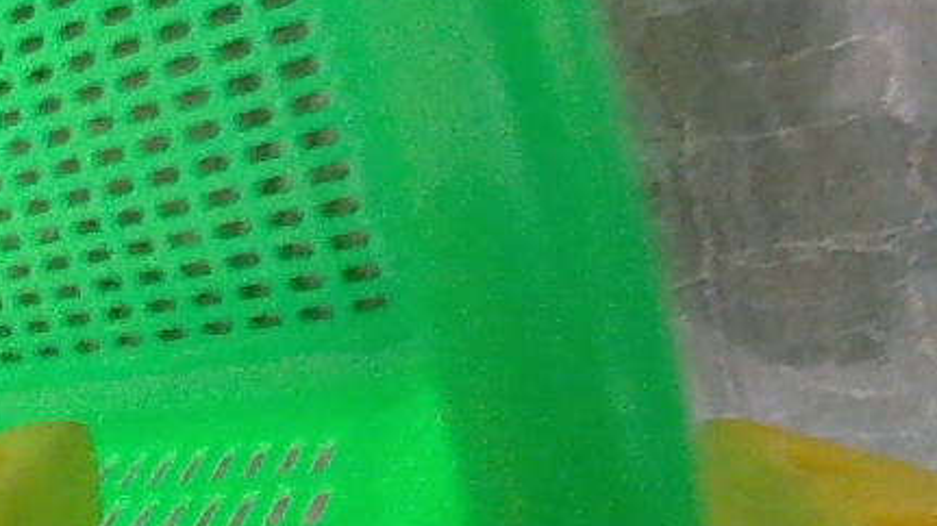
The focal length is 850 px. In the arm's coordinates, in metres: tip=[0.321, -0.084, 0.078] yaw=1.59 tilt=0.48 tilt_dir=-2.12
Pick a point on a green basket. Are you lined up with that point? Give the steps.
Green basket: pixel (148, 72)
Spot straight below the gripper: (537, 273)
Error right in the picture ≈ -0.080 m
Error up in the picture ≈ 0.033 m
Picture right, in the arm's axes = (cos(yaw), sin(yaw)) = (cos(1.59), sin(1.59)) = (-0.019, 1.000)
Picture up, in the arm's axes = (-sin(yaw), cos(yaw)) = (-1.000, -0.019)
Move = error right · picture right + error up · picture up = -0.080 · (-0.019, 1.000) + 0.033 · (-1.000, -0.019) = (-0.031, -0.081) m
New position = tip + move = (0.321, -0.084) + (-0.031, -0.081) = (0.290, -0.165) m
Distance to move = √((-0.031)² + (-0.081)²) = 0.087 m
Lined up (within 0.02 m)? 0.087 ≥ 0.02, so no
